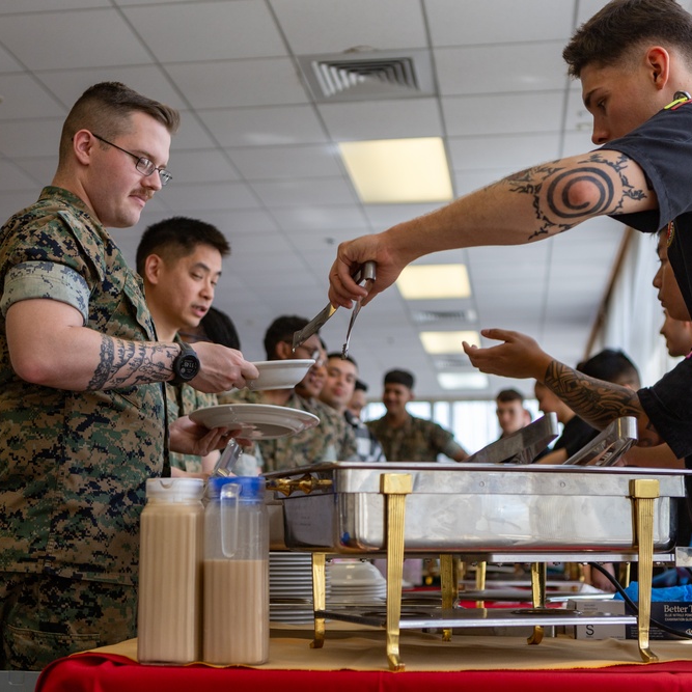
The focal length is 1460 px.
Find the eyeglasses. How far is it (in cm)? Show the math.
Location: (141, 162)
Opposite edges: (91, 132), (171, 180)
Size in the image = √((171 − 91)² + (180 − 132)²) = 93 px
Actual size ≈ 18.8 cm
Distance from the camera = focal length × actual size ÷ size in the image = 1460 × 18.8 ÷ 93 = 295.1 cm
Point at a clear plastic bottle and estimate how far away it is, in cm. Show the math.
Location: (170, 572)
Opposite edges: (166, 661), (174, 478)
Size in the image = √((174 − 166)² + (661 − 478)²) = 183 px
Actual size ≈ 25.9 cm
Distance from the camera = focal length × actual size ÷ size in the image = 1460 × 25.9 ÷ 183 = 206.6 cm
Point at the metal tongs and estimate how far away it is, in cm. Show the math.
Location: (331, 309)
Opposite edges: (294, 350), (374, 263)
Size in the image = √((374 − 294)² + (350 − 263)²) = 118 px
Actual size ≈ 18.1 cm
Distance from the camera = focal length × actual size ÷ size in the image = 1460 × 18.1 ÷ 118 = 223.9 cm
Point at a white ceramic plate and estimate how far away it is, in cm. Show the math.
Location: (255, 419)
Opposite edges: (190, 415), (319, 422)
Size in the image = √((319 − 190)² + (422 − 415)²) = 129 px
Actual size ≈ 22.1 cm
Distance from the camera = focal length × actual size ÷ size in the image = 1460 × 22.1 ÷ 129 = 250.1 cm
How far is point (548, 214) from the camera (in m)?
2.045
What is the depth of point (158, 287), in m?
3.699
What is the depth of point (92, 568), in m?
2.533
